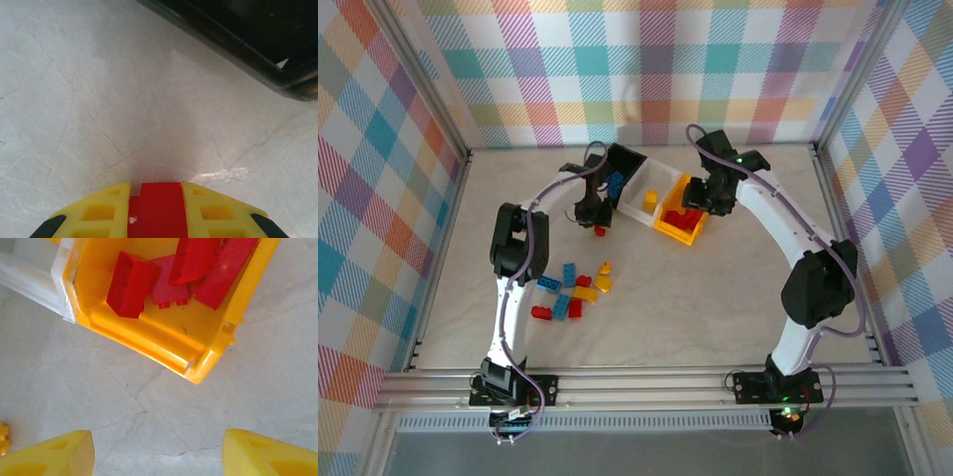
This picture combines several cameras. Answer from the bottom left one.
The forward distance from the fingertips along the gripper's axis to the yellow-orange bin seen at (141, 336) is 13.7 cm.
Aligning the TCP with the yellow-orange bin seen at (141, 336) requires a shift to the left.
